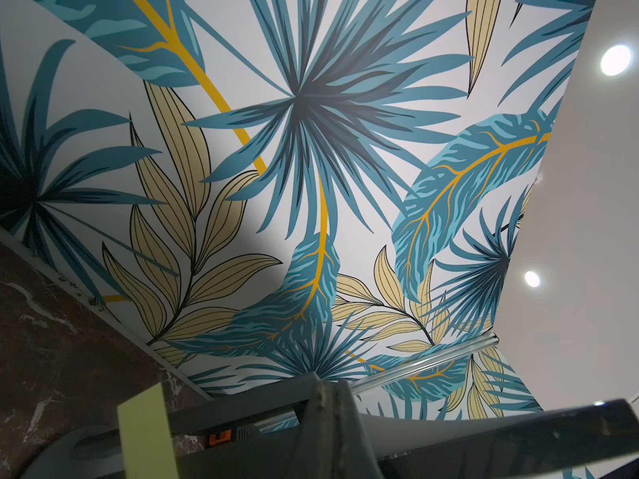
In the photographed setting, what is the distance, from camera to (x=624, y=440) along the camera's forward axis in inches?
3.63

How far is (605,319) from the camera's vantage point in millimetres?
604

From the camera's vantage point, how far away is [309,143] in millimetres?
443

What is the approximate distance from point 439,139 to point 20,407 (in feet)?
2.392

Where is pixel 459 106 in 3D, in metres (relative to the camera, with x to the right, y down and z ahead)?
(0.245, -0.217, 0.458)

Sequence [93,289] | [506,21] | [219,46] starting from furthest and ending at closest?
[93,289], [506,21], [219,46]

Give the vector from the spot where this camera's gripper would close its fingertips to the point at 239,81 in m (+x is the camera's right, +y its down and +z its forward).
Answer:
(-0.114, -0.254, 0.277)

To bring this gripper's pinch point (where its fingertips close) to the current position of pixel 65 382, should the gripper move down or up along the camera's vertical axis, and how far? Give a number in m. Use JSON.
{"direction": "down", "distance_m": 0.155}

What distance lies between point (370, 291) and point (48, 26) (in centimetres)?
68.5

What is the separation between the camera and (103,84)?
34.7 cm

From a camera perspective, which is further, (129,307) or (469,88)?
(129,307)

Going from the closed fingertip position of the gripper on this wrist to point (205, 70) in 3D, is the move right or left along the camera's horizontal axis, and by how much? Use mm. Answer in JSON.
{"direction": "left", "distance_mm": 153}

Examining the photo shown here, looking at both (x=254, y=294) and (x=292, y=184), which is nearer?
(x=292, y=184)

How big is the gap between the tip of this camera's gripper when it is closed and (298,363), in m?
0.795

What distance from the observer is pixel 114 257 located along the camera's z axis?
0.488 metres

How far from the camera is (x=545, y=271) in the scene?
69.4 centimetres

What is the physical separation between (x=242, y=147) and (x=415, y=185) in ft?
1.098

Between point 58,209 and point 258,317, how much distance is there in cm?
41.3

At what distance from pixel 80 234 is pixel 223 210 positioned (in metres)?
0.225

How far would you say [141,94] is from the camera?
36.0 cm

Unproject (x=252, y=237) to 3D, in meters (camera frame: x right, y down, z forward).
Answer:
(-0.130, -0.003, 0.529)

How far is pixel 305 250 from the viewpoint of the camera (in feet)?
1.887

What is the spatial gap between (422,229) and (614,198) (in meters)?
0.361

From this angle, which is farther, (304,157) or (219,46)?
(304,157)

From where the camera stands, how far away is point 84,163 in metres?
0.394

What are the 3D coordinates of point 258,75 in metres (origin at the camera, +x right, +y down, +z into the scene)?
(-0.083, -0.212, 0.374)

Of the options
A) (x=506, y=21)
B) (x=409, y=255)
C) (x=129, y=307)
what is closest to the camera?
(x=506, y=21)
